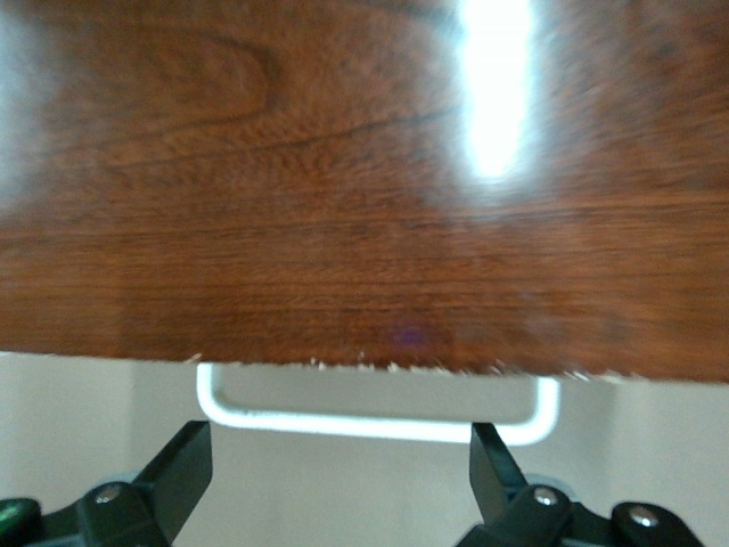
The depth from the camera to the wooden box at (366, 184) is 6.1 inches.
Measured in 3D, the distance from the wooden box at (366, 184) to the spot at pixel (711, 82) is 4.6 inches.
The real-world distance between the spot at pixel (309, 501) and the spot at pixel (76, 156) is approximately 11.8 inches.
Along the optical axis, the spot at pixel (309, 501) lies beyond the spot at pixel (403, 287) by 8.1 inches.
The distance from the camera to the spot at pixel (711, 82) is 5.6 inches.
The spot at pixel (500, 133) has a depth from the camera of 5.9 inches.
